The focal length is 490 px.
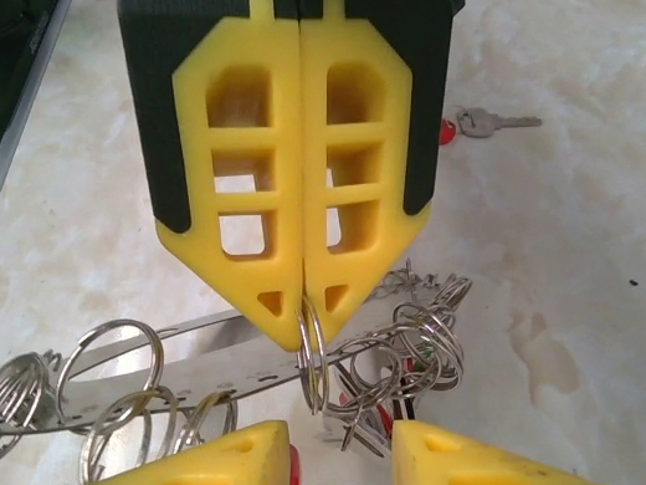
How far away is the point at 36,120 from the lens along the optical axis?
31.0cm

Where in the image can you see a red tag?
[445, 129]

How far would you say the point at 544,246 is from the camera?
256 millimetres

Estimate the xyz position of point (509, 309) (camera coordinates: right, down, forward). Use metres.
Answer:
(0.092, 0.033, 0.236)

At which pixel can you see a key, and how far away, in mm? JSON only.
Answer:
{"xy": [500, 121], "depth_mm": 309}

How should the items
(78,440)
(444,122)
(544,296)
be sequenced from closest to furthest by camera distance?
(78,440), (544,296), (444,122)

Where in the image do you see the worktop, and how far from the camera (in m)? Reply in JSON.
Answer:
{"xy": [613, 230], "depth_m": 0.262}

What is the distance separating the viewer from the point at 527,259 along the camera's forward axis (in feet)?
0.827

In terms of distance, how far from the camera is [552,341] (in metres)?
0.227

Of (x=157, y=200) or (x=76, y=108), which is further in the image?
(x=76, y=108)

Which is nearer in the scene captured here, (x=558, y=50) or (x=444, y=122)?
(x=444, y=122)

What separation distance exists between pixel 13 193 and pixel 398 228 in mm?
263

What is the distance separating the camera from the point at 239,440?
0.263 ft

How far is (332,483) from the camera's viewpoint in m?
0.193

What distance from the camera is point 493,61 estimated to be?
344 millimetres

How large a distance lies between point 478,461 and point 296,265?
45 millimetres

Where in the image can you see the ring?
(311, 353)

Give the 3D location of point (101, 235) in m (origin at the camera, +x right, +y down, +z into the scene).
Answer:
(-0.117, -0.003, 0.261)

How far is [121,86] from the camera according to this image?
327 millimetres

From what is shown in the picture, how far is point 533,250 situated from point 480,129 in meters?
0.090

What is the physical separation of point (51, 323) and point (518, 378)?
0.720 ft
